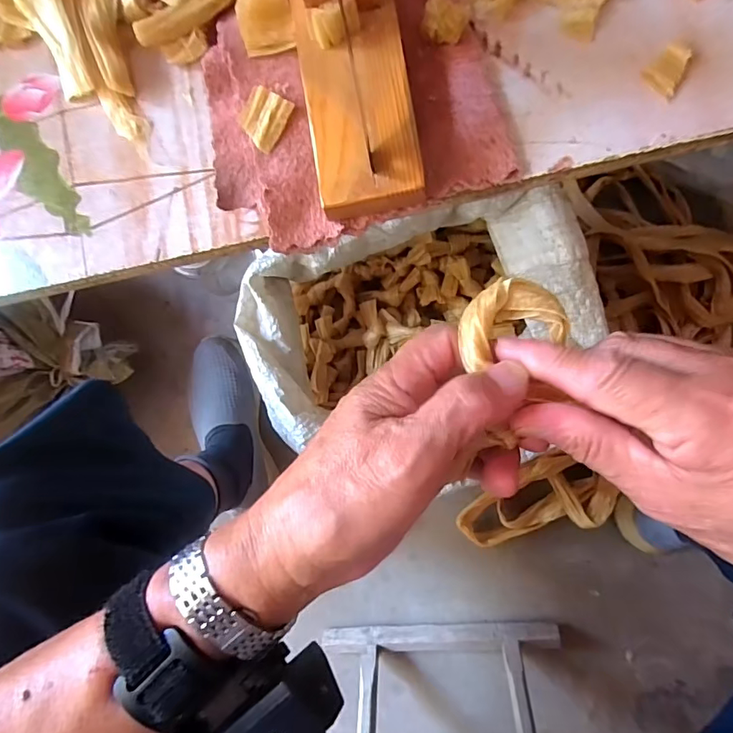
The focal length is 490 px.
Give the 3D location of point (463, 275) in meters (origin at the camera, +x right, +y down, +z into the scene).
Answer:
(0.101, -0.095, 0.506)

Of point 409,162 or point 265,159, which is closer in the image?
point 409,162

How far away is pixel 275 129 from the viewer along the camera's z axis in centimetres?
23.2

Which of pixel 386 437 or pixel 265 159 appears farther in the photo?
pixel 265 159

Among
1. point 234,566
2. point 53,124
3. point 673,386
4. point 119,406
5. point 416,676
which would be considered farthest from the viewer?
point 416,676

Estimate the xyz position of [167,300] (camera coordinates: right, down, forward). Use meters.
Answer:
(-0.307, -0.102, 0.753)

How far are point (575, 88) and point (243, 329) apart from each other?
33.3 centimetres

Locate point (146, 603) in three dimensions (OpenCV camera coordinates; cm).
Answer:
(-9.1, 9.8, 20.1)

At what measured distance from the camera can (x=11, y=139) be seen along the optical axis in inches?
10.17

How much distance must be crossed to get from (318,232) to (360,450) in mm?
108

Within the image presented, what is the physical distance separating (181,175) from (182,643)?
214 mm

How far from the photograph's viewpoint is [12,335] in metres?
0.585

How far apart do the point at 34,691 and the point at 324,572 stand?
12.4cm

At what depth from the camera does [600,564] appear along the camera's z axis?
0.643 m

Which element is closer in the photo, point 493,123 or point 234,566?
point 234,566

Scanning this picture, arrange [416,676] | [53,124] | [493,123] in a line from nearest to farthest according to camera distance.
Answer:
[493,123] < [53,124] < [416,676]

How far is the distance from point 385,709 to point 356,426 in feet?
2.093

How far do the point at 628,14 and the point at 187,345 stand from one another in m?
0.677

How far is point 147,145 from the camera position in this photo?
0.249 m

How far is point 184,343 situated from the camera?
75.6 cm

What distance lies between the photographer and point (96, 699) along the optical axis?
191 millimetres

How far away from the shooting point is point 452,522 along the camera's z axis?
664 millimetres

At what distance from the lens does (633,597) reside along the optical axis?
0.638 m
